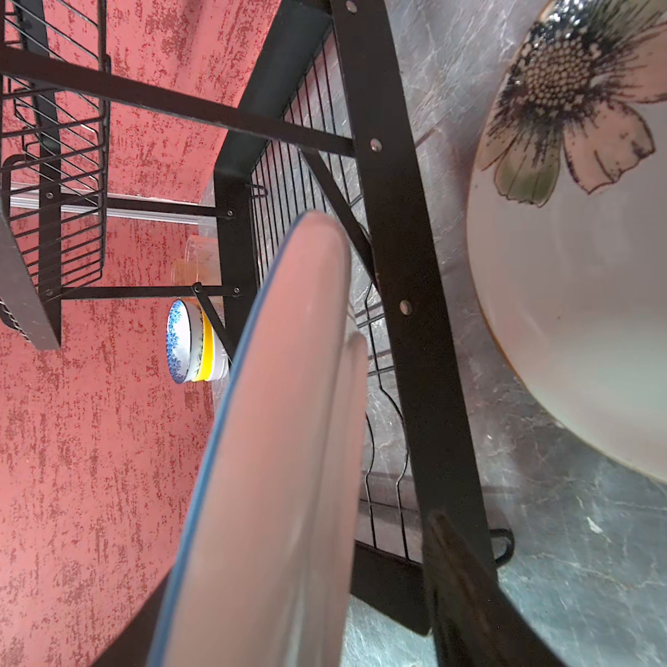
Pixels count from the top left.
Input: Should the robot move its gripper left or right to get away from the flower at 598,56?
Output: left
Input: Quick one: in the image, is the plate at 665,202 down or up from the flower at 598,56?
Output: down
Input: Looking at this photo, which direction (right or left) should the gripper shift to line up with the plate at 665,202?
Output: right
